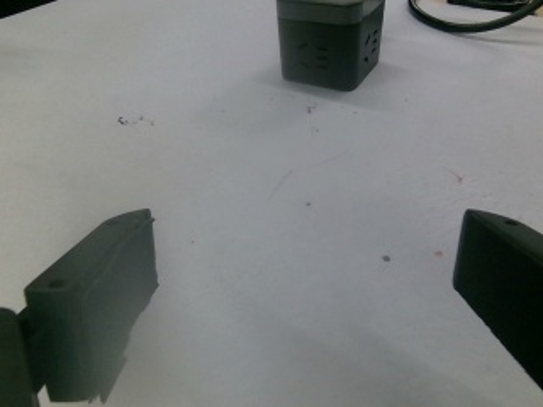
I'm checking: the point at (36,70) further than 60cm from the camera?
nope
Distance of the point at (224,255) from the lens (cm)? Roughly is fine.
17cm
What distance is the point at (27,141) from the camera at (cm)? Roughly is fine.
25cm
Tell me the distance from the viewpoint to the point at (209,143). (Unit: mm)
227mm
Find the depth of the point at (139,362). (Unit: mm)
135mm
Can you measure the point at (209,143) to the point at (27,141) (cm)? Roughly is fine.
13cm
